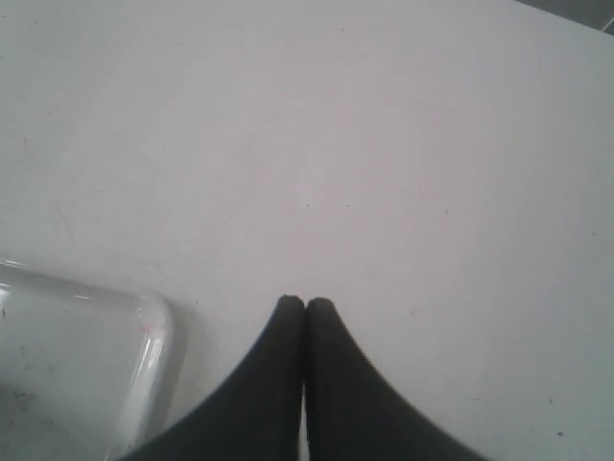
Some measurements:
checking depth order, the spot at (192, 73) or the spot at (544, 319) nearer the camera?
The spot at (544, 319)
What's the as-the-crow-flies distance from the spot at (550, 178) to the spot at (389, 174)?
Approx. 12.7 centimeters
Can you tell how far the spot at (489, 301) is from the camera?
Approx. 33.1 centimeters
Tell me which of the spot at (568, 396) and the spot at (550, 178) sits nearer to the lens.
The spot at (568, 396)
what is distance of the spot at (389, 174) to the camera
Approx. 36.1 centimeters
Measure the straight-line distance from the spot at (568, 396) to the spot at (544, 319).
Approx. 5.0 centimeters
